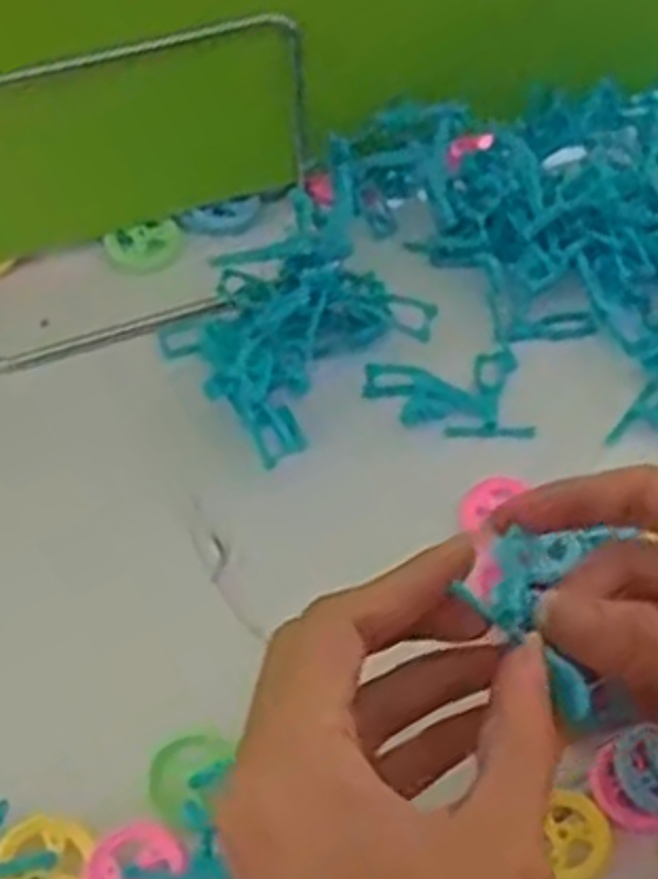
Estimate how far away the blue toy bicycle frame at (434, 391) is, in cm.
45.4
